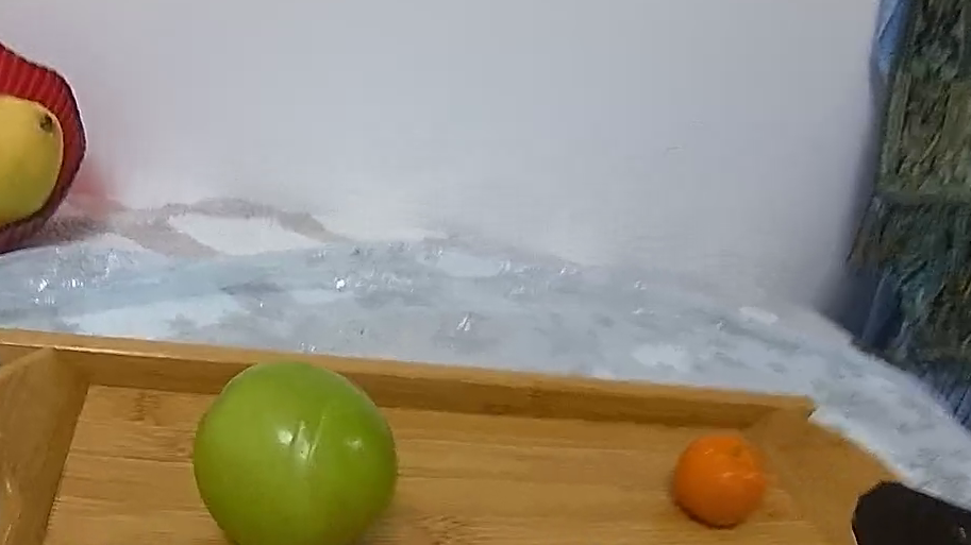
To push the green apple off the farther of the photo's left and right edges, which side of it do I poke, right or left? left
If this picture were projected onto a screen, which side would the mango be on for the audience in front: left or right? left
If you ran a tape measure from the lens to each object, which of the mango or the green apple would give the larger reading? the mango
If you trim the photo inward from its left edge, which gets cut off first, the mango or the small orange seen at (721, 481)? the mango
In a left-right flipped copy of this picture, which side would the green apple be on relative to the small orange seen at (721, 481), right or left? right
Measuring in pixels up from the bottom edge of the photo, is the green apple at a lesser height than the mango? yes
